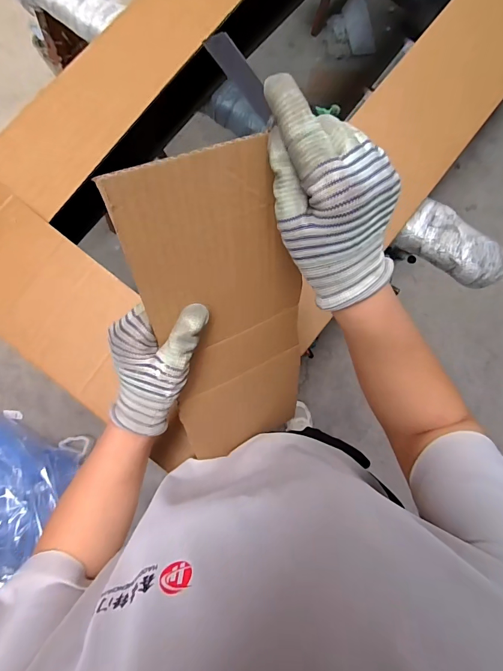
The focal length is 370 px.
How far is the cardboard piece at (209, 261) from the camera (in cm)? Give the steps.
Edge pixels: (181, 154), (255, 435)
Real span ≈ 29.1 cm
Span in the image = √((255 − 181)² + (435 − 154)²) = 291 px
Distance from the camera = focal length × real span ÷ span in the image = 370 × 29.1 ÷ 291 = 37.0 cm
